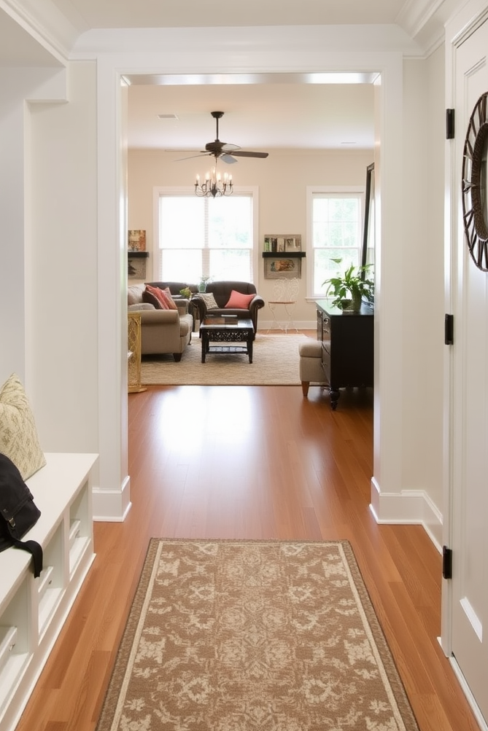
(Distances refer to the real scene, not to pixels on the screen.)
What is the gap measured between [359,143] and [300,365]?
172 inches

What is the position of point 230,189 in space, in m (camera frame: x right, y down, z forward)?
(-0.17, -2.34, 9.29)

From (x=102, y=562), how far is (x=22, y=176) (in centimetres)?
179

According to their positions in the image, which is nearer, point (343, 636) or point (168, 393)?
point (343, 636)

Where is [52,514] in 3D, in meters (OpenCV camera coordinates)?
(-0.67, 0.52, 2.50)

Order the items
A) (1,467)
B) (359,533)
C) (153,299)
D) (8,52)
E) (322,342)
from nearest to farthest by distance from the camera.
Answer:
(1,467) < (8,52) < (359,533) < (322,342) < (153,299)

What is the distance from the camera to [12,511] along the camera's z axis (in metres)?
2.22

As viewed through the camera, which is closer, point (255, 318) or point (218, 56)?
point (218, 56)

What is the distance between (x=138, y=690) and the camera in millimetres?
2276

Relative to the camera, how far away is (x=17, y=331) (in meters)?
3.34

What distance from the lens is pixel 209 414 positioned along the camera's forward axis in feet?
19.1

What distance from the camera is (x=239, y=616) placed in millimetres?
2734

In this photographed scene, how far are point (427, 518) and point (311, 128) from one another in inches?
229

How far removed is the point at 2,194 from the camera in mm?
3234

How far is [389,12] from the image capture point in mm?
3085

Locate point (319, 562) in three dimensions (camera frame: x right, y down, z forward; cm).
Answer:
(33, 85, 321)

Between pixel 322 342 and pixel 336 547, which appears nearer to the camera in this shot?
pixel 336 547

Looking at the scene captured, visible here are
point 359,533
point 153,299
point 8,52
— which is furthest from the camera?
point 153,299

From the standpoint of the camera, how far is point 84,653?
97.6 inches

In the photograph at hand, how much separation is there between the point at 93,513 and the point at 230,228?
761cm

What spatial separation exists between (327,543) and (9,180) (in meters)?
2.26

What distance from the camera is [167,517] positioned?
3.70 m

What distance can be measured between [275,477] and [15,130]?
244cm
